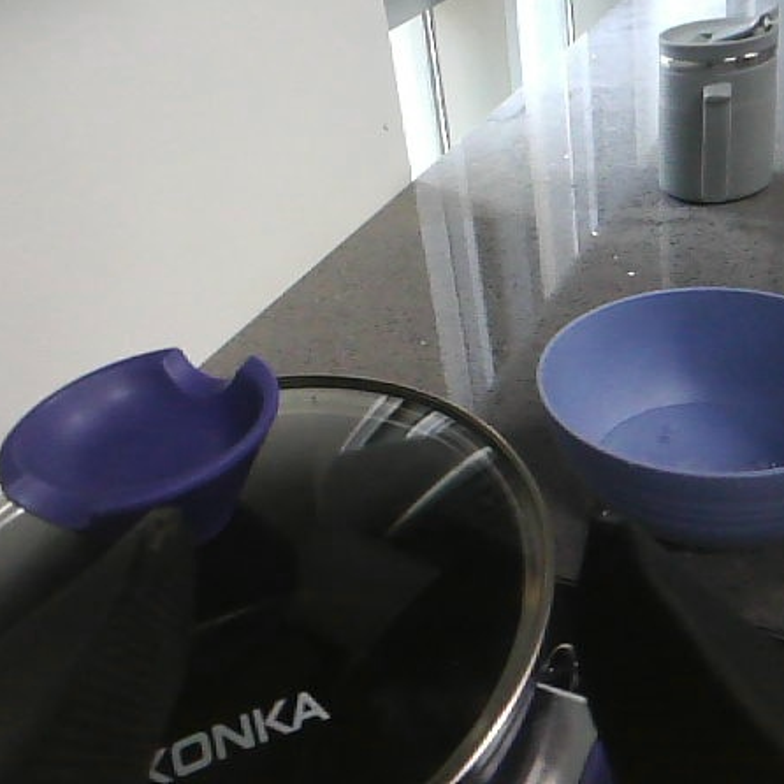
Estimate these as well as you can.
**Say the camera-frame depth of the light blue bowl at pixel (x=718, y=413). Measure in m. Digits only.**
0.447

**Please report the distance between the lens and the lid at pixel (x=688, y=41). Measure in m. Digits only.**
0.658

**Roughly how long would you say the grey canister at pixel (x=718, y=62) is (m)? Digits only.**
0.141

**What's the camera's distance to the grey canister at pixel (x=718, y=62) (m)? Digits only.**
0.632

